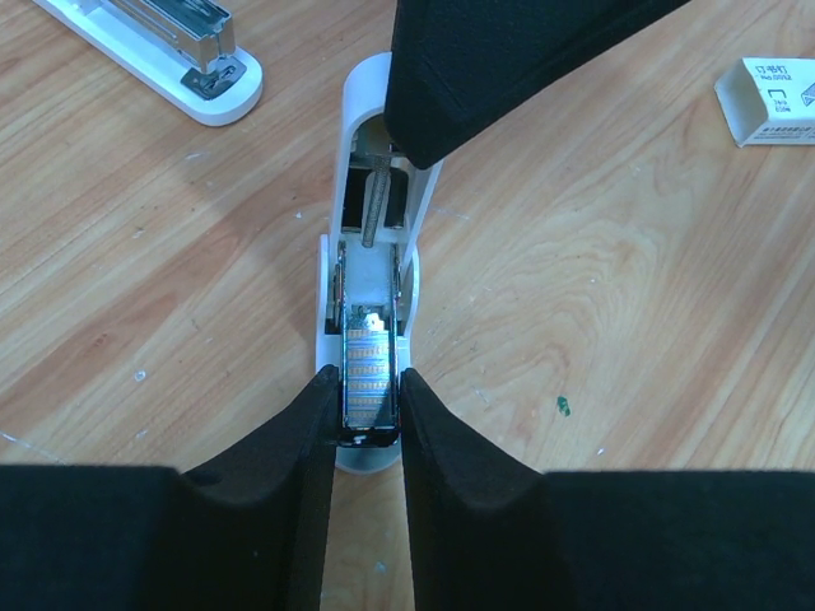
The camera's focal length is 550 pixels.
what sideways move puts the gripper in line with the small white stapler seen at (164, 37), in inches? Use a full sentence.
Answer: The side-to-side move that centers the gripper on the small white stapler seen at (164, 37) is 2.6 inches left.
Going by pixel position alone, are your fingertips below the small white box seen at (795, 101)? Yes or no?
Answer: Yes.
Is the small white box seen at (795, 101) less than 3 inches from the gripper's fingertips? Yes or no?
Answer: no
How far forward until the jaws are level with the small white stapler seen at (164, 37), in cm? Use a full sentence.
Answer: Ignoring sideways offset, the small white stapler seen at (164, 37) is ahead of the fingertips along the gripper's axis by 9.3 centimeters.
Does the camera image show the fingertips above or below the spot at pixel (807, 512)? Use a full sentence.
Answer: In the camera image, the fingertips are above the spot at pixel (807, 512).
